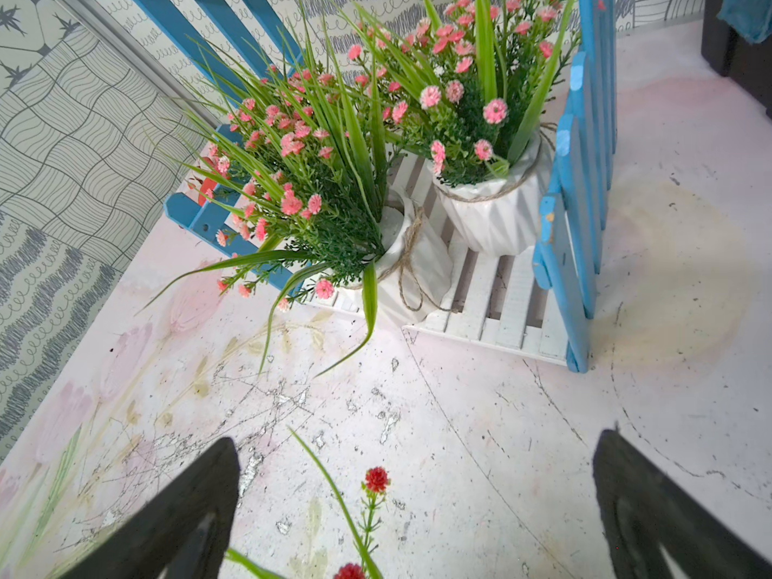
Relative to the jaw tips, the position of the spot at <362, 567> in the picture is lower.
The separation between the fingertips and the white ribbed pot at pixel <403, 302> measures 159 millimeters.
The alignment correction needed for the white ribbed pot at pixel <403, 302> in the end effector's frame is 7 millimeters to the left and 57 millimeters down.
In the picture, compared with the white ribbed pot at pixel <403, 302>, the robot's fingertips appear lower.
